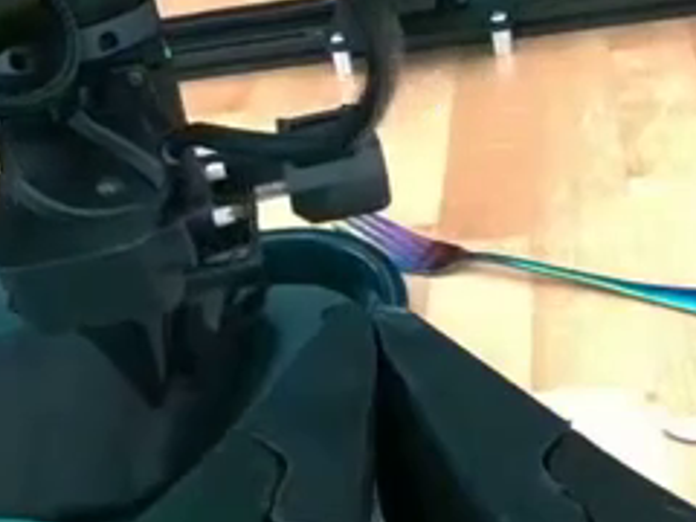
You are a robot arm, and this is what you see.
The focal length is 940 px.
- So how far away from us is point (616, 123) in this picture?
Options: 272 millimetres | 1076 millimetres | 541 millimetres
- 541 millimetres
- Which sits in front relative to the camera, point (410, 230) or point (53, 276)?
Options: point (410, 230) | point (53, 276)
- point (53, 276)
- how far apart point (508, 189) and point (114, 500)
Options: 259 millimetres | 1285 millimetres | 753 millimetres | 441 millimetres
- 259 millimetres
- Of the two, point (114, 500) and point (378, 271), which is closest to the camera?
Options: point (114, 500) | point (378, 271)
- point (114, 500)
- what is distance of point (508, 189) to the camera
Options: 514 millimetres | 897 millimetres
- 514 millimetres
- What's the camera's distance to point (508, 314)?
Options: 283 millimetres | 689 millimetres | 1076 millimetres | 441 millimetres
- 441 millimetres
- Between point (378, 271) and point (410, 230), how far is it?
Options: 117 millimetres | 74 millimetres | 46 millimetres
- 46 millimetres
